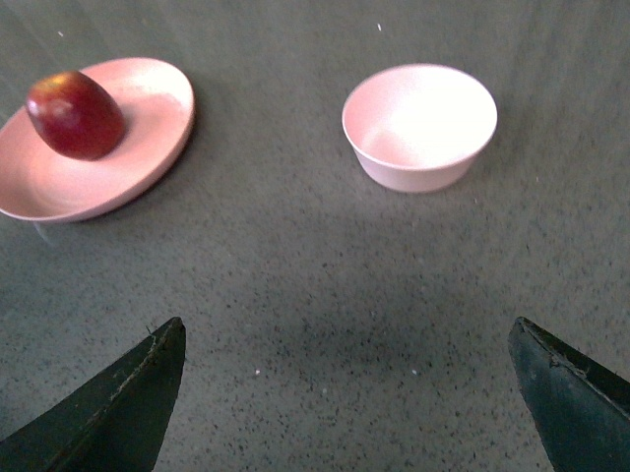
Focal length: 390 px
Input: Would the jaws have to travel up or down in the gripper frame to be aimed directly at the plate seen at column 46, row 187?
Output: down
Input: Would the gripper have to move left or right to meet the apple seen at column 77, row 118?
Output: left
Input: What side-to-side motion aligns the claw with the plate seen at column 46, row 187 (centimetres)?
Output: 27.8 centimetres to the left
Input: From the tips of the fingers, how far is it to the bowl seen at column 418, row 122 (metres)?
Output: 0.311 metres
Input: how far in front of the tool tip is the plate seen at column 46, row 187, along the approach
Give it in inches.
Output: 11.3 inches
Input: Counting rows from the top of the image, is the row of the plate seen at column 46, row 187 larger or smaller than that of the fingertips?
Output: smaller
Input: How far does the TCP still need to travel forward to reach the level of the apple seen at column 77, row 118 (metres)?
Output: 0.298 metres
